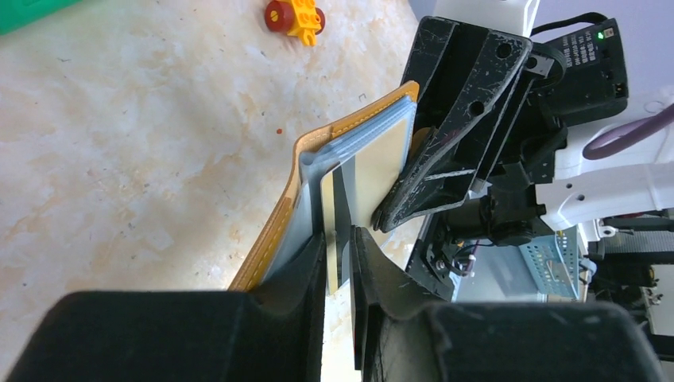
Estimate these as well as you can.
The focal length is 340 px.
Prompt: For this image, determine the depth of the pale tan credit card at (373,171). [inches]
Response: 5.9

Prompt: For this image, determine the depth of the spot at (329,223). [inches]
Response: 5.3

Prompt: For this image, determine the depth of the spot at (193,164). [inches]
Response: 9.9

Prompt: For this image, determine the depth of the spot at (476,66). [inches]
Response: 7.3

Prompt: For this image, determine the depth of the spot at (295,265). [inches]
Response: 3.9

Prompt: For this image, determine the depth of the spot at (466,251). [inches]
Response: 21.9

